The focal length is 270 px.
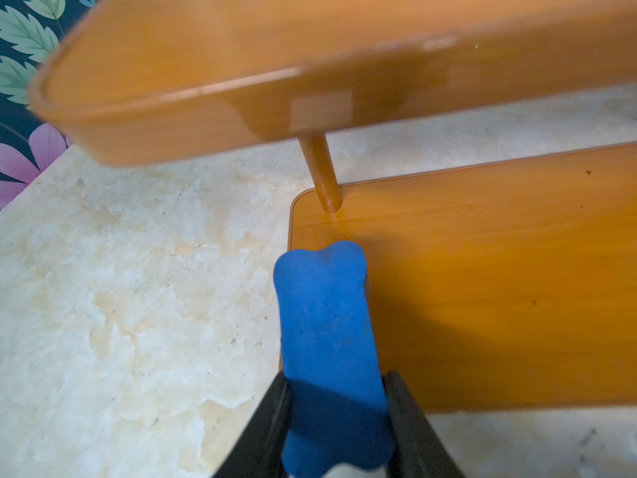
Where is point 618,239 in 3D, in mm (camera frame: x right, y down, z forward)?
(168, 0, 142)

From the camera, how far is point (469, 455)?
119 mm

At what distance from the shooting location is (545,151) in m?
0.185

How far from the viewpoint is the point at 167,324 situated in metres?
0.183

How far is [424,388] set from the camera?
12.8 cm

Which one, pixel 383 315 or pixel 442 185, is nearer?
pixel 383 315

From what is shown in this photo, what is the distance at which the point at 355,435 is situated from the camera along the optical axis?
0.076 metres

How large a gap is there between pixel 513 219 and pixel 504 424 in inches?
4.13

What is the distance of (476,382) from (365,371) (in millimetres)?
79

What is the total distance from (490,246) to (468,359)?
6.4 centimetres

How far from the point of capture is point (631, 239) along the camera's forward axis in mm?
141

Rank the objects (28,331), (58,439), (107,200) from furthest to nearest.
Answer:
(107,200), (28,331), (58,439)

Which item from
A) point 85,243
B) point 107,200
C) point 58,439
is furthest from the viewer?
point 107,200

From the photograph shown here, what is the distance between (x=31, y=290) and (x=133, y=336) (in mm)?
113

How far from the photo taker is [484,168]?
0.601ft

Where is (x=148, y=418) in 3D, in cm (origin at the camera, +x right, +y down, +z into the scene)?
(-9.6, 9.4, 15.8)

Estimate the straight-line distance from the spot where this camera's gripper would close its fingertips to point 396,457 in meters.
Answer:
0.035

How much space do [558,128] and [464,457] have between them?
0.218 metres

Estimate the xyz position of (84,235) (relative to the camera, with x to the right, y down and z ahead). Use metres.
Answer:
(-0.201, -0.004, 0.239)

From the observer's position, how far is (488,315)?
0.450 feet

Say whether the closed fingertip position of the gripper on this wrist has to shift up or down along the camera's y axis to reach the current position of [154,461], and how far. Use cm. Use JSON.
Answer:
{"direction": "down", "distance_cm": 6.0}

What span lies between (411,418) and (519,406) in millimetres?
89

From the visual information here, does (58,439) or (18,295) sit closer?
(58,439)

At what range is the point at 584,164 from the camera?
0.550 feet

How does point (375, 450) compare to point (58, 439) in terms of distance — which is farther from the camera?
point (58, 439)

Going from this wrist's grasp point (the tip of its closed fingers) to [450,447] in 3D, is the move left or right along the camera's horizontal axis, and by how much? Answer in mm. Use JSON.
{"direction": "right", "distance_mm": 55}

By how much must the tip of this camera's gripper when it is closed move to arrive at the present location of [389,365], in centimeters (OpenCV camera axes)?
(3.2, 1.1, 4.0)
